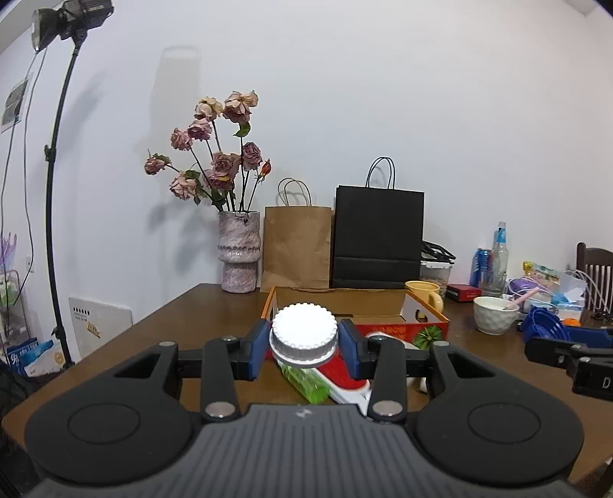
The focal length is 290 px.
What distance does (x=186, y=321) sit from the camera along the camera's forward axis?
590 millimetres

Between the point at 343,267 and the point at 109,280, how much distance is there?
943 millimetres

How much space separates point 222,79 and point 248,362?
1.04 meters

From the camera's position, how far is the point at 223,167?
68.5cm

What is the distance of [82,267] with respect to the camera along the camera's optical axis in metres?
0.99

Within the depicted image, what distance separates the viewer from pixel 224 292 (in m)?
0.83

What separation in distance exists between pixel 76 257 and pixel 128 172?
1.590 feet

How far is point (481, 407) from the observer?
0.05 meters

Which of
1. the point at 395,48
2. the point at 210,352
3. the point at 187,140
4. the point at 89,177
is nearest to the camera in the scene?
the point at 210,352

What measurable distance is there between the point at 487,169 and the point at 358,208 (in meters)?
0.53

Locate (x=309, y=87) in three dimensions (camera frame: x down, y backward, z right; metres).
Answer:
(-0.560, -0.840, 0.014)

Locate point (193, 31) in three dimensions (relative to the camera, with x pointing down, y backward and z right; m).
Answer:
(-0.898, -0.822, -0.448)

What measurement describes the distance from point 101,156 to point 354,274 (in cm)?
109.8

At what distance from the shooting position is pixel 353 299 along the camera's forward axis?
67.9 centimetres

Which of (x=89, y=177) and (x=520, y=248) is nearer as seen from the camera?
(x=520, y=248)

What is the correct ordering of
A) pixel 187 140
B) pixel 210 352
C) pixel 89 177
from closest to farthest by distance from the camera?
pixel 210 352 → pixel 187 140 → pixel 89 177

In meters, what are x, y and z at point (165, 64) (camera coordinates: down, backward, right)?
(-0.758, -0.850, -0.555)

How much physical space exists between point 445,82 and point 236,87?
29.28 inches

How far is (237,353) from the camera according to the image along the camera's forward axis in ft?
0.33

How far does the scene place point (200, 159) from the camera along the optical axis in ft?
2.90

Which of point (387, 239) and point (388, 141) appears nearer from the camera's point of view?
point (387, 239)

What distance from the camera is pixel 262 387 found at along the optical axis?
0.38m

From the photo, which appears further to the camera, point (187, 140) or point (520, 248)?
point (520, 248)
